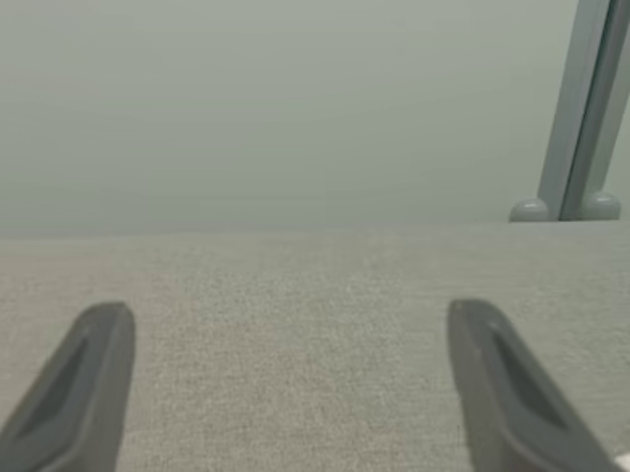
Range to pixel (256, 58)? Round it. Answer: Approx. 65 centimetres
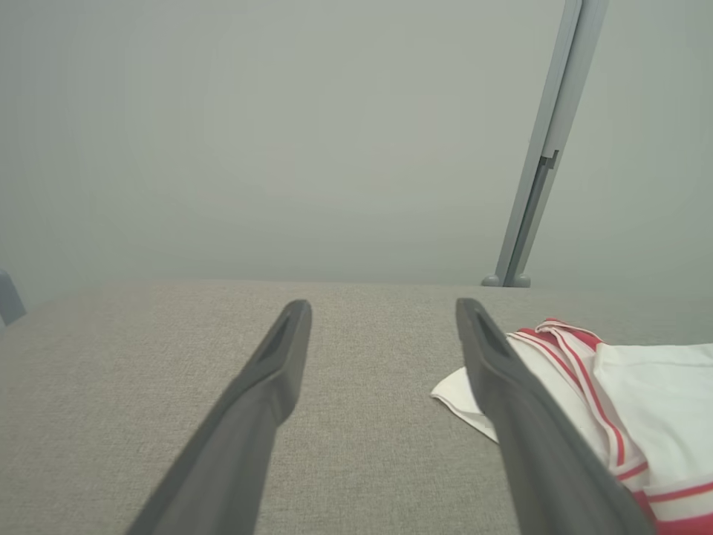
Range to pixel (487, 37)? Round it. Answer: Approx. 57 centimetres
